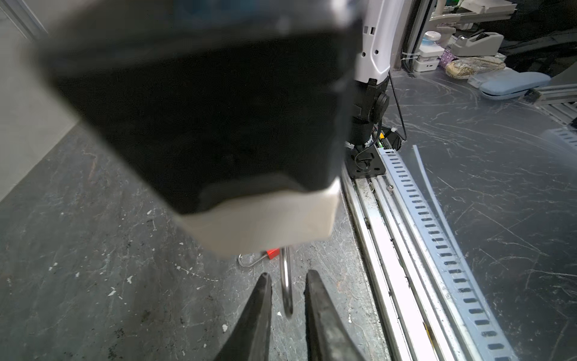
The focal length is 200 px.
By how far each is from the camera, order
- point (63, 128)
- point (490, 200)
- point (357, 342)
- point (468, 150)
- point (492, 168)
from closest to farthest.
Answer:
1. point (357, 342)
2. point (490, 200)
3. point (492, 168)
4. point (468, 150)
5. point (63, 128)

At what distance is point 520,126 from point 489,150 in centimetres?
12.4

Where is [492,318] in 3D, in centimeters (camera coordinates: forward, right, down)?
(24.8, 25.0, 16.9)

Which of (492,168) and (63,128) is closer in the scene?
(492,168)

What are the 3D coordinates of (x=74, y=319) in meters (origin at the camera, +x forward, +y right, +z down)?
(0.278, -0.294, 0.192)

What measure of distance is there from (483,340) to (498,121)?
0.45m

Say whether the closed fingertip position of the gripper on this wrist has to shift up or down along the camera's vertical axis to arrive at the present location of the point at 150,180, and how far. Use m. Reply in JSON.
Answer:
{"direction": "up", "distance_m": 0.049}

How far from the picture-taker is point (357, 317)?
0.26 m

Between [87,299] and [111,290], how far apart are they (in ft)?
0.10

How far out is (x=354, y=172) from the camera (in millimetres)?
397

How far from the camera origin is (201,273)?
1.003ft

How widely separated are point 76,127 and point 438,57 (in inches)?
43.57

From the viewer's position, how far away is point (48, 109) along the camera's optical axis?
54.4 cm

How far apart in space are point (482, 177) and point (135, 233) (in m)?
0.64

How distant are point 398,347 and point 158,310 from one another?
1.022ft

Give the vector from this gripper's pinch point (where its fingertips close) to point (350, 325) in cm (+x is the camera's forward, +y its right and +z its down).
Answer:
(16.0, 8.0, 13.1)

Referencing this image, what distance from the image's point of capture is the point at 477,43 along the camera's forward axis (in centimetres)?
61.5

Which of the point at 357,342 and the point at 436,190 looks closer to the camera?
the point at 357,342

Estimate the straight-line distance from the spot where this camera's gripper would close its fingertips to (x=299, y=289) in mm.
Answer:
216

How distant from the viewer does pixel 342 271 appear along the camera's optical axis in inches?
11.61

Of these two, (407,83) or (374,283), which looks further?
(407,83)

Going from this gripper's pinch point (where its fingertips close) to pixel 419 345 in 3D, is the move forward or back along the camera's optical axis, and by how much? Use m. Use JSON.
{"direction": "forward", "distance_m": 0.145}

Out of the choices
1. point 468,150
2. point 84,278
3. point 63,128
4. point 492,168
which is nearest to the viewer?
point 84,278

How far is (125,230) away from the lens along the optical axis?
35.8 cm

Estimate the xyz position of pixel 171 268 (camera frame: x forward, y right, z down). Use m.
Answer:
(0.312, -0.180, 0.141)

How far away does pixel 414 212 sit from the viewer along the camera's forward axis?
341mm

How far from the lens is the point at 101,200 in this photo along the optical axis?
1.333 ft
